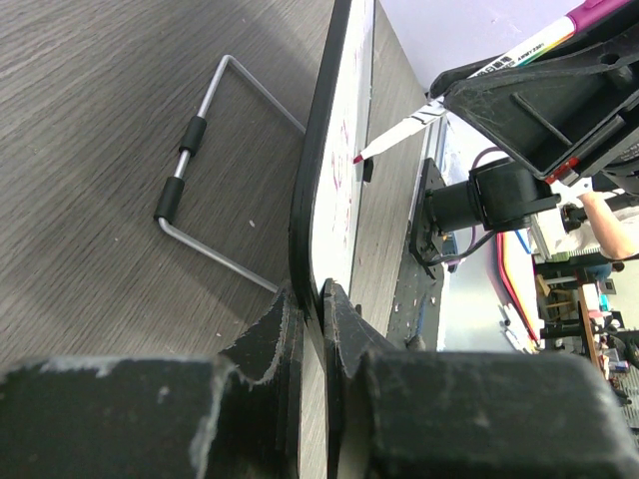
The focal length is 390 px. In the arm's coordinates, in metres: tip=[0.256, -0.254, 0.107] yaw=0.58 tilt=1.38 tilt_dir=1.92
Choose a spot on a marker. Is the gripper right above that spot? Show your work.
Marker: at (560, 32)
Where the gripper would land: (171, 322)
Gap right in the picture ≈ 0.075 m
Gap up in the picture ≈ 0.131 m
Picture right, in the arm's axes = (cos(yaw), sin(yaw)) = (cos(0.58), sin(0.58)) = (0.836, 0.548)
Picture up, in the arm's axes = (-sin(yaw), cos(yaw)) = (-0.548, 0.836)
Move = gap right · picture right + gap up · picture up = 0.075 · (0.836, 0.548) + 0.131 · (-0.548, 0.836) = (-0.009, 0.151) m
New position = tip + move = (0.256, -0.254) + (-0.009, 0.151) = (0.247, -0.103) m
Distance to move = √((-0.009)² + 0.151²) = 0.151 m
Lined up (within 0.02 m)? 0.151 ≥ 0.02, so no
